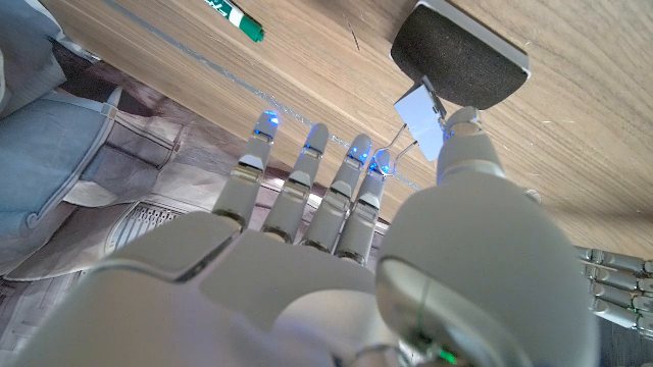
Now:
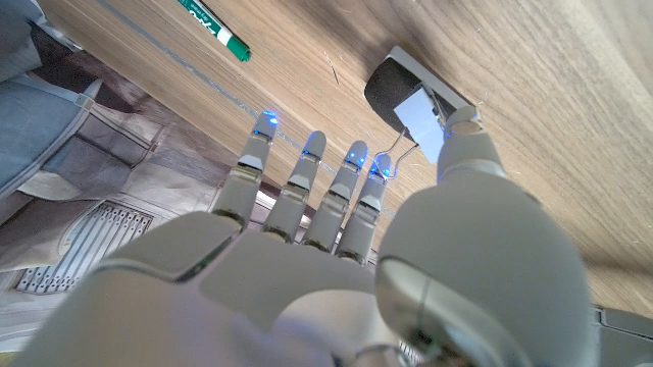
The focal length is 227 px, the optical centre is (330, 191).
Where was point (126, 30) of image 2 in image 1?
[138, 30]
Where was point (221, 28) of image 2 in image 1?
[232, 8]
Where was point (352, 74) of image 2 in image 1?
[374, 36]
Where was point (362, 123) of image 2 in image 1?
[387, 91]
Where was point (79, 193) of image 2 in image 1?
[115, 197]
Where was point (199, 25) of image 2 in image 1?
[209, 11]
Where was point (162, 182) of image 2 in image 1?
[189, 180]
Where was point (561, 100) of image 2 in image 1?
[634, 21]
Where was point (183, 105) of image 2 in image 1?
[199, 102]
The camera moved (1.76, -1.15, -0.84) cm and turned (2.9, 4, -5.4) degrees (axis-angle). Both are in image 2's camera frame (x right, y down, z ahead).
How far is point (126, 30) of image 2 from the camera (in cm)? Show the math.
Same point in image 1: (138, 30)
Lens distortion: small, but non-square pixels can throw off triangulation
Depth by eye ~ 39.7 cm
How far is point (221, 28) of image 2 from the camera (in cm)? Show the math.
Same point in image 1: (232, 8)
Lens distortion: small, but non-square pixels can throw off triangulation
Depth by eye ~ 27.4 cm
